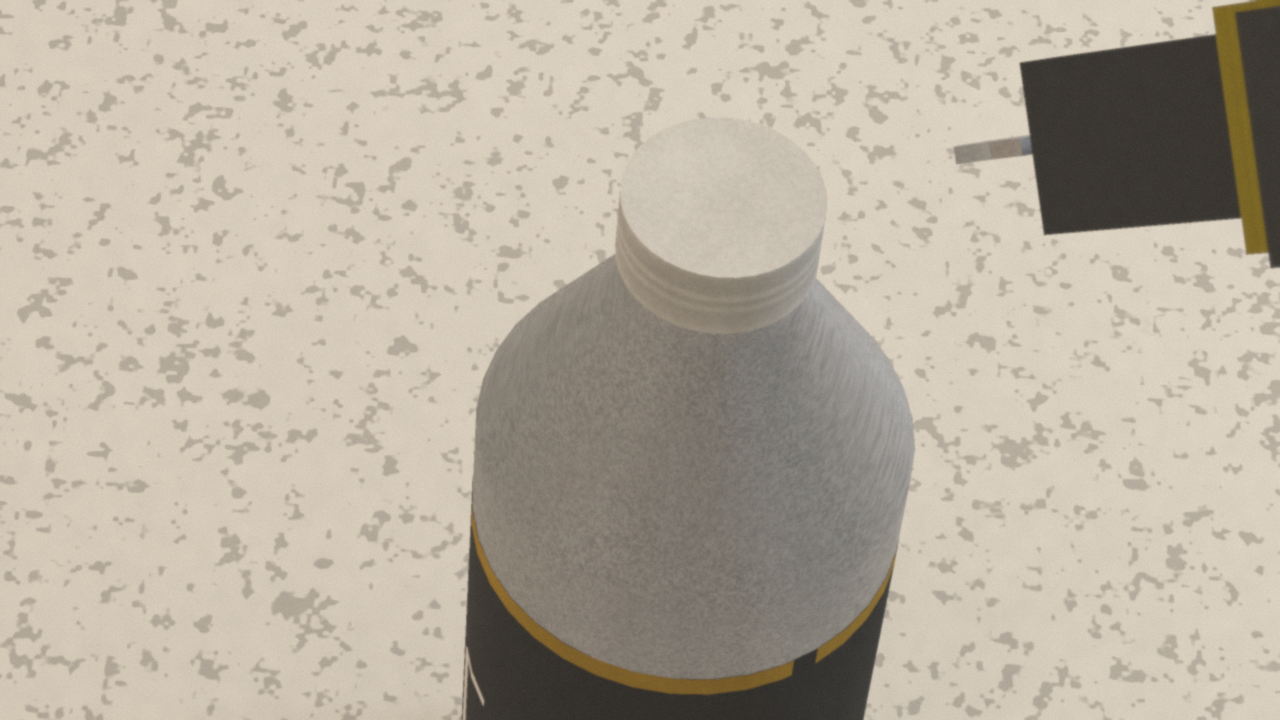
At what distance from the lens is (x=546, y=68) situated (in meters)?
0.826

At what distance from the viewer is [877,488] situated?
597 mm

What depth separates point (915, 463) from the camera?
769mm

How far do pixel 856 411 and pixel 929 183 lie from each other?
227mm

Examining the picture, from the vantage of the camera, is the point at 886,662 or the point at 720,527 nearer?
the point at 720,527

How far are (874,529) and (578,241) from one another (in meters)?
0.212

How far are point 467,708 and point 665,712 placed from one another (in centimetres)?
6.0

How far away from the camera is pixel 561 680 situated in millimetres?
614

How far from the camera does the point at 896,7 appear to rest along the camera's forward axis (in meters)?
0.843

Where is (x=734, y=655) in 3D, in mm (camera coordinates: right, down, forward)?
(14, 45, 599)

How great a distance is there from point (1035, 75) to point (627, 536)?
0.162 meters

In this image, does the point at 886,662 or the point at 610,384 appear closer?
the point at 610,384

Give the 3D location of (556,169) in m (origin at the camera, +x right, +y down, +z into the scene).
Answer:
(-0.017, -0.039, 0.809)

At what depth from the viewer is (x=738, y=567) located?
0.587m

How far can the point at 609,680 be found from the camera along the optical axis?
1.994 ft

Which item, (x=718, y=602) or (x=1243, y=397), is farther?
(x=1243, y=397)

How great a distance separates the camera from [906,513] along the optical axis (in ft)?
2.500

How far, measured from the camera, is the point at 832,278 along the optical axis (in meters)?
0.796

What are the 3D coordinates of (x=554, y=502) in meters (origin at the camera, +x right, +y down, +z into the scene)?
(-0.013, 0.021, 0.590)

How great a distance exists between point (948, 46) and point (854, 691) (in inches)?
9.31

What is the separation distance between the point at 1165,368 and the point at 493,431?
22.6 centimetres
